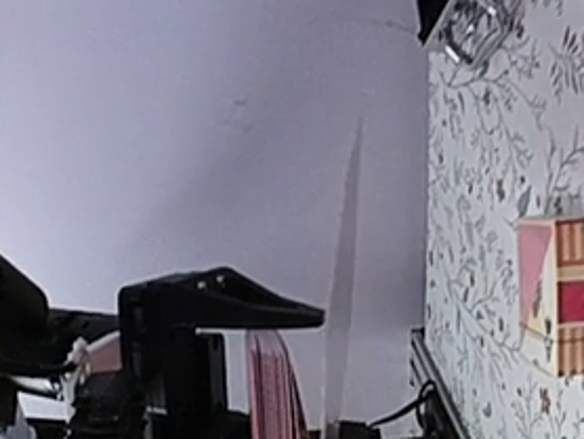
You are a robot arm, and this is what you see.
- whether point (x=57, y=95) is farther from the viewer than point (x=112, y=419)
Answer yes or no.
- yes
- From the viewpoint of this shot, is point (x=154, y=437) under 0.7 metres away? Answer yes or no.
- yes
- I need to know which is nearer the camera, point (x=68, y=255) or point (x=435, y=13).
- point (x=435, y=13)
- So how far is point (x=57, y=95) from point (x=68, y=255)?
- 0.195 metres
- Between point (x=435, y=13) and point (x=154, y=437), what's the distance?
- 0.382 metres
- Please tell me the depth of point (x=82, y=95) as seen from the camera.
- 0.783 metres
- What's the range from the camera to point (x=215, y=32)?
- 0.769 metres
